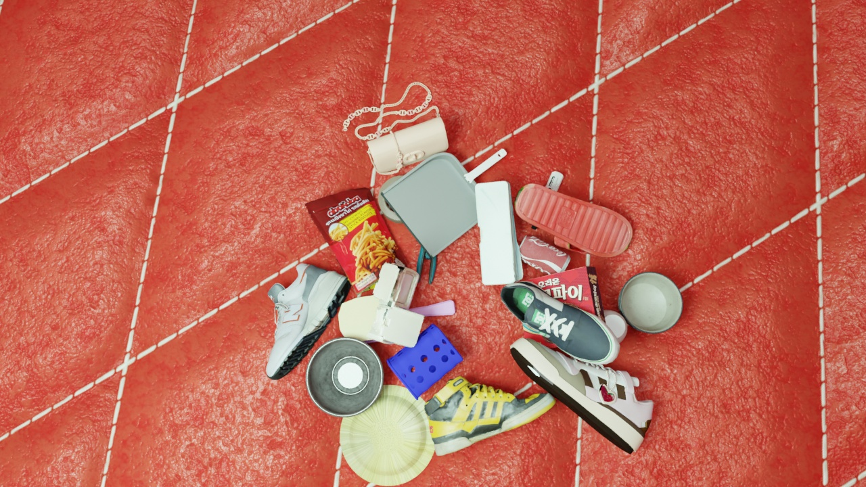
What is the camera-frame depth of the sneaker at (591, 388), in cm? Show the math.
Edge pixels: (517, 340), (643, 439)
Real span parallel to the image plane ≈ 28.9 cm
Span in the image = √((643 - 517)² + (439 - 340)²) = 160 px
Focal length ≈ 620 px
Depth = focal length × real span / span in the image = 620 × 28.9 / 160 = 112.0 cm
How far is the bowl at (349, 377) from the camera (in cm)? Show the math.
Edge pixels: (343, 337), (343, 417)
Real span parallel to the image plane ≈ 15.1 cm
Span in the image = 417 - 337 = 80 px
Depth = focal length × real span / span in the image = 620 × 15.1 / 80 = 117.0 cm
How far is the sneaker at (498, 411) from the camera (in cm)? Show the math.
Edge pixels: (432, 440), (550, 394)
Real span parallel to the image plane ≈ 23.3 cm
Span in the image = √((550 - 432)² + (440 - 394)²) = 127 px
Depth = focal length × real span / span in the image = 620 × 23.3 / 127 = 113.7 cm
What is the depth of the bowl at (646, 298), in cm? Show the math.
Edge pixels: (618, 302), (682, 302)
Real span parallel to the image plane ≈ 12.2 cm
Span in the image = 682 - 618 = 64 px
Depth = focal length × real span / span in the image = 620 × 12.2 / 64 = 118.2 cm
